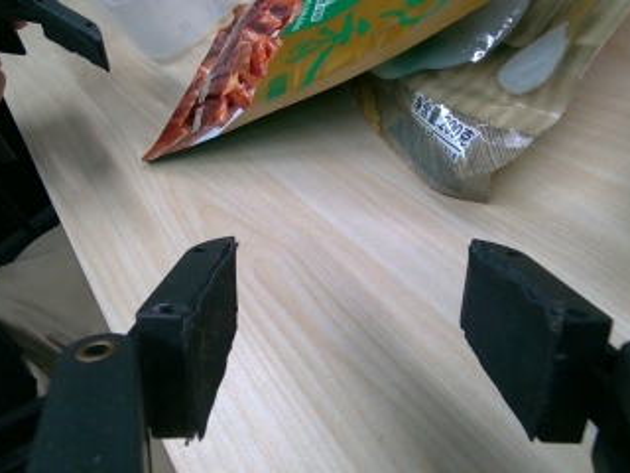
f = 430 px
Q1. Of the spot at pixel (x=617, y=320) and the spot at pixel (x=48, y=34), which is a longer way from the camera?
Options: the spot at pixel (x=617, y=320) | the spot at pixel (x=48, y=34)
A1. the spot at pixel (x=48, y=34)

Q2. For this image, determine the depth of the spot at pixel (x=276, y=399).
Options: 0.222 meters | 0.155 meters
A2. 0.155 meters

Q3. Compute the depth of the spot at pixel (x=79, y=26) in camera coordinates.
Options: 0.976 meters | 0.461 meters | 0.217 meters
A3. 0.217 meters

